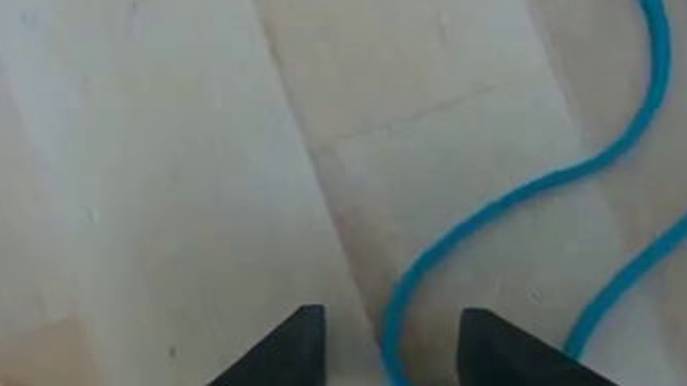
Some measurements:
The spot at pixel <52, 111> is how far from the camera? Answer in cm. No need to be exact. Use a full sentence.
The spot at pixel <52, 111> has a depth from the camera of 8cm.
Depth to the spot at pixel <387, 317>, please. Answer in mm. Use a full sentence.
The camera sees the spot at pixel <387, 317> at a depth of 87mm.
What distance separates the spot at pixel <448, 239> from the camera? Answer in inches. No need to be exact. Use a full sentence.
From the lens, the spot at pixel <448, 239> is about 3in away.
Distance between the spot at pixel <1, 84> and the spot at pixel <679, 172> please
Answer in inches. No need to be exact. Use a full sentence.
In the real scene, the spot at pixel <1, 84> and the spot at pixel <679, 172> are separated by 4in, point to point.
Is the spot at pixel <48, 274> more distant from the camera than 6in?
no
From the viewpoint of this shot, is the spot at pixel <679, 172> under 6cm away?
no
